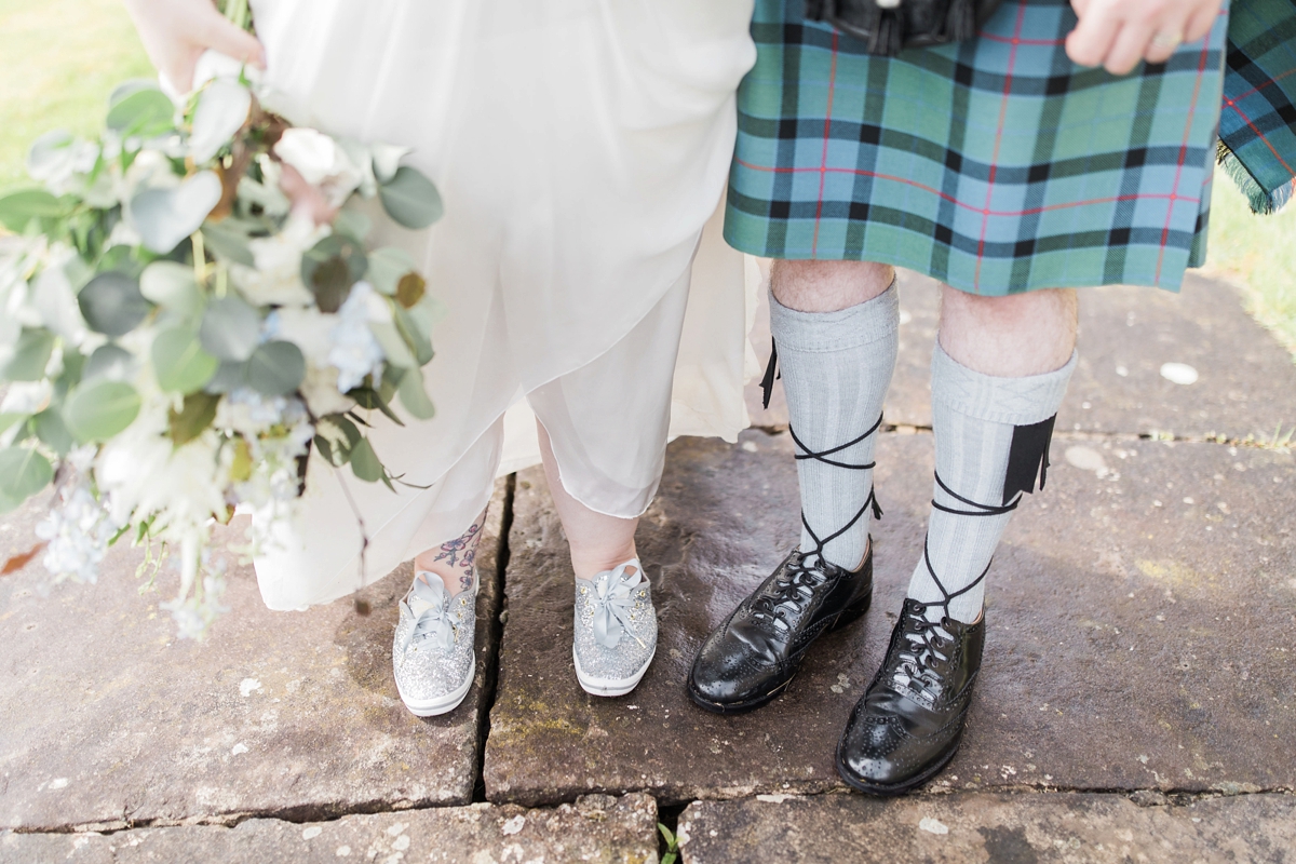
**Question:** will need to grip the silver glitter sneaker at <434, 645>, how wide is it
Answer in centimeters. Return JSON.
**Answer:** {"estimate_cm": 9.4}

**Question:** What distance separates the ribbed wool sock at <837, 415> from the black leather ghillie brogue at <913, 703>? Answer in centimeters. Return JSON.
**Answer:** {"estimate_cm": 31.2}

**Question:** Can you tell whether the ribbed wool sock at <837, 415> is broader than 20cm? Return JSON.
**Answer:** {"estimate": false}

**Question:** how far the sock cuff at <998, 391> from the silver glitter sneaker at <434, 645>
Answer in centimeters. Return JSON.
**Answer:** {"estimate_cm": 65.1}

